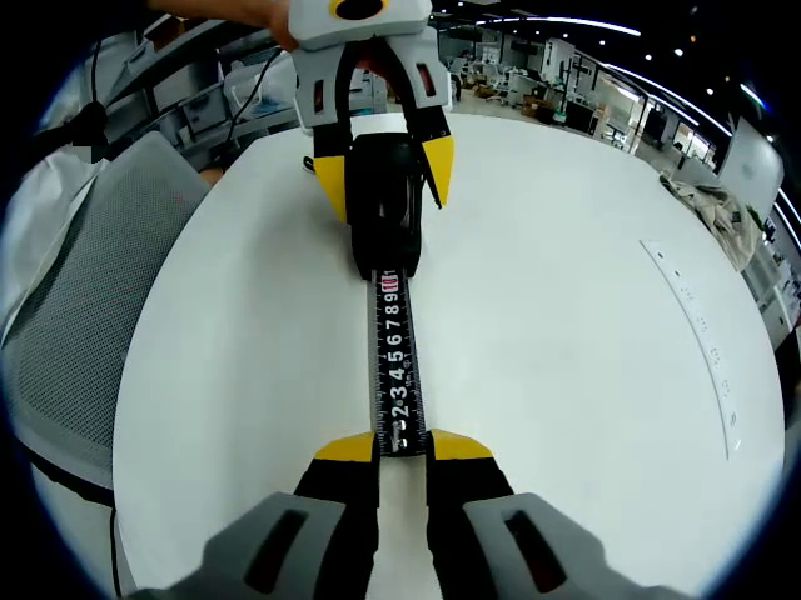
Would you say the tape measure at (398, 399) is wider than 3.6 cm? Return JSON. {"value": false}
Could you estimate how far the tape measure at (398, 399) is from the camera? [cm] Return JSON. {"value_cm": 12.4}
